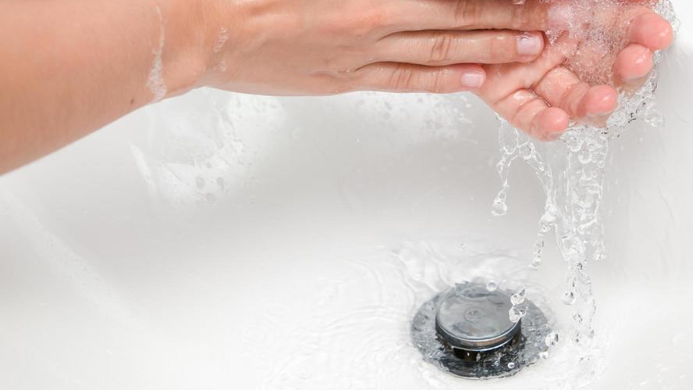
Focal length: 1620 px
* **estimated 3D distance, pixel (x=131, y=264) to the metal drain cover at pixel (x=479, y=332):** 0.16 m
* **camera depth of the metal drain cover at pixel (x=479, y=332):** 0.75 m
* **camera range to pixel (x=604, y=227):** 0.77 m
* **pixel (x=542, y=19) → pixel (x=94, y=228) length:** 0.23 m
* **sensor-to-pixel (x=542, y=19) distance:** 0.75 m
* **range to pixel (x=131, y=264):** 0.74 m
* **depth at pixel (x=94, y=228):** 0.74 m
